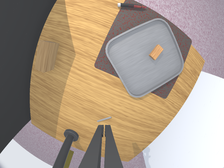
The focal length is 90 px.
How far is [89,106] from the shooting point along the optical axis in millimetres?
403

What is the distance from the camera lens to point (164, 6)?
31.18 inches

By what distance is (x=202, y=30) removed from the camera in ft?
2.731

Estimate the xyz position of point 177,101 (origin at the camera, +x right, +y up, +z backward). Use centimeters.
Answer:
(33.2, -8.8, -39.4)

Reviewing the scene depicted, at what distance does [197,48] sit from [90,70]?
1.561m

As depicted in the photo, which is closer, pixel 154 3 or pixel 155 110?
pixel 155 110

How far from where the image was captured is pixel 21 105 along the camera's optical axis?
1.189ft

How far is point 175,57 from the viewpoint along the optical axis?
1.075 ft

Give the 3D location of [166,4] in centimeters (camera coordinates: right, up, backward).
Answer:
(71.2, 103.2, -78.2)

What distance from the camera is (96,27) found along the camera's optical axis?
30.3cm

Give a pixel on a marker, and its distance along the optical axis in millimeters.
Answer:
(130,5), 261 millimeters

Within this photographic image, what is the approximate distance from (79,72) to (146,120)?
15.08 inches

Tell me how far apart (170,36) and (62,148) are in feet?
2.269

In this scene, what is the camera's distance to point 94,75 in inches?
14.17

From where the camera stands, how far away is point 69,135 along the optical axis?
43.4 cm

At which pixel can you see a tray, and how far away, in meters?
[138,59], 0.336 meters

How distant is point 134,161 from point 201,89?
224.7 cm

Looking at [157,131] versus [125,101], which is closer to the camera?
[125,101]

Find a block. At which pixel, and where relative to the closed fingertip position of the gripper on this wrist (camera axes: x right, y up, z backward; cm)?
[156,52], offset (17.1, 17.0, -19.1)

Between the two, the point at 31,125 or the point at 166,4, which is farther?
the point at 31,125
